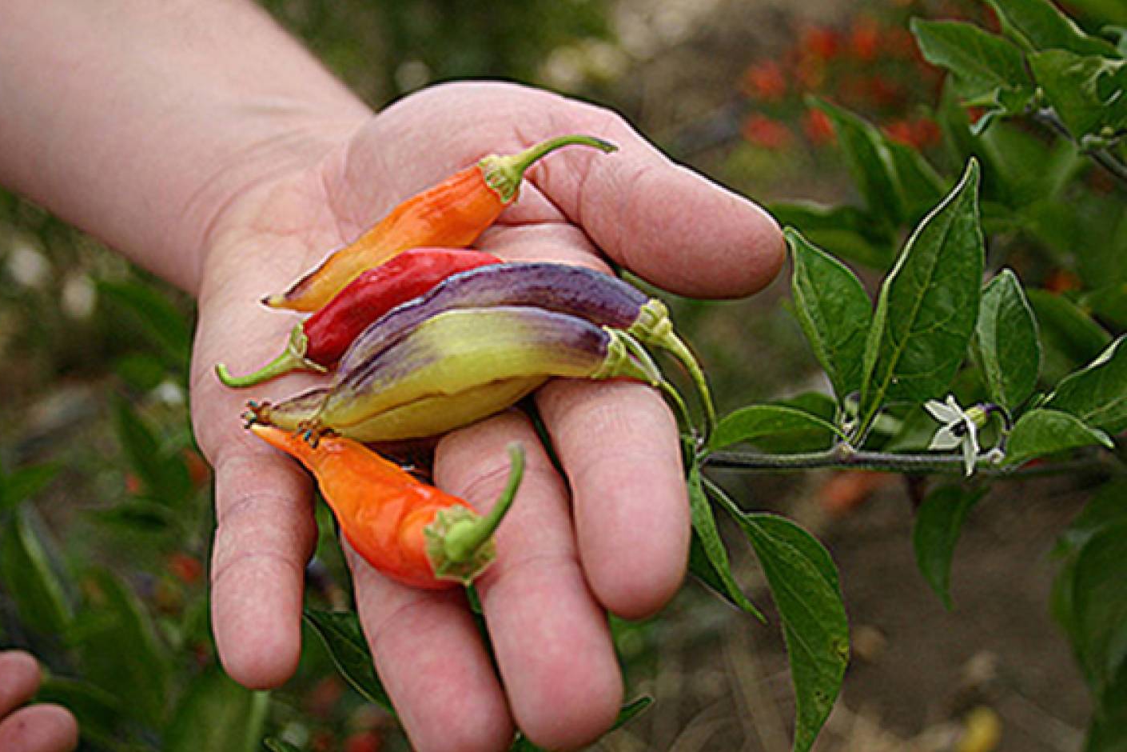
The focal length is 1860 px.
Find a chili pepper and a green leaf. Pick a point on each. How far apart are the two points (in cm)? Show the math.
Chili pepper: pixel (471, 367), depth ≈ 30.1 cm
Green leaf: pixel (925, 304), depth ≈ 29.0 cm
Offset across the image ≈ 7.2 cm
Depth offset = 30.1 − 29.0 = 1.1 cm
Total distance = √(offset across the image² + depth offset²) = √(7.2² + 1.1²) = 7.3 cm
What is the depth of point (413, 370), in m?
0.30
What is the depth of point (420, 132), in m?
0.37
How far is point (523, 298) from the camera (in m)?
0.31
